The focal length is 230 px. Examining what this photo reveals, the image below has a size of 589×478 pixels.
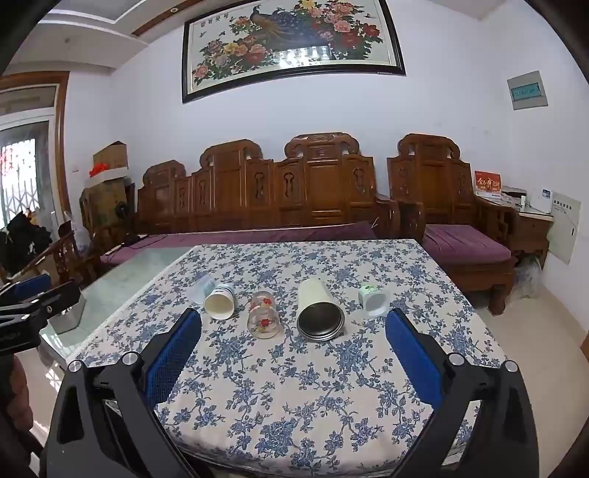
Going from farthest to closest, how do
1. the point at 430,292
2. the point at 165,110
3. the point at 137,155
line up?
the point at 137,155
the point at 165,110
the point at 430,292

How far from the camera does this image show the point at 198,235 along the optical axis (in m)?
1.60

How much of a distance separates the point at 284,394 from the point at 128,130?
8.700 ft

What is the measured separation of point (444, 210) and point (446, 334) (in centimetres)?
132.4

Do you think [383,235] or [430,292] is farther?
[383,235]

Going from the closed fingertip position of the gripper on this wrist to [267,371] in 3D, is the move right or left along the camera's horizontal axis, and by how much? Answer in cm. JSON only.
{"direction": "left", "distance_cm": 4.7}

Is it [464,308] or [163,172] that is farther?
[163,172]

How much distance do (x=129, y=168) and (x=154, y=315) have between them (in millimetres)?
2134

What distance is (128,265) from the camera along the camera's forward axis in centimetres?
88.0

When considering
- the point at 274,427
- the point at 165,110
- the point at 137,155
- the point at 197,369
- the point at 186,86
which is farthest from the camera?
the point at 137,155

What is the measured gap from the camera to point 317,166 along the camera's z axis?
59.12 inches

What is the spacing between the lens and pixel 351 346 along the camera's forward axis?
0.39 meters

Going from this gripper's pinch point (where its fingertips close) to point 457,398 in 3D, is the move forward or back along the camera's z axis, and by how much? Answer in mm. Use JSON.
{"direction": "back", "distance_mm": 84}

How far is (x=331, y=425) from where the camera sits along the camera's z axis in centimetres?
24.4

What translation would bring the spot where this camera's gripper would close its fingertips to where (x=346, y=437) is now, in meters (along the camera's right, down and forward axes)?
(0.071, 0.221, 0.091)

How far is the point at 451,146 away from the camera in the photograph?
1.25 m

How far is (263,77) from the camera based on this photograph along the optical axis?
135.5 cm

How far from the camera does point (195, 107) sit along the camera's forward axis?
1520 mm

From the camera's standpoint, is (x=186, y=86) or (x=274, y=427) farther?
(x=186, y=86)

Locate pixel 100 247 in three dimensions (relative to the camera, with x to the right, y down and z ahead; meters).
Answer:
(-1.647, -0.005, 1.417)

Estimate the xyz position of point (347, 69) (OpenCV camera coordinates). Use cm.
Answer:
(39.2, -130.2, 123.9)

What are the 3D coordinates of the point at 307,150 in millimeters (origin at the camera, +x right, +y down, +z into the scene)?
(99, -682, 1494)

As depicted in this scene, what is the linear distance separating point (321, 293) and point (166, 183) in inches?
74.47

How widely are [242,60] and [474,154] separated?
1966mm

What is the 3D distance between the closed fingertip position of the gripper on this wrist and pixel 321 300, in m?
0.28

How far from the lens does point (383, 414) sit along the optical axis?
0.803 feet

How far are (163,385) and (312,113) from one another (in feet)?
5.59
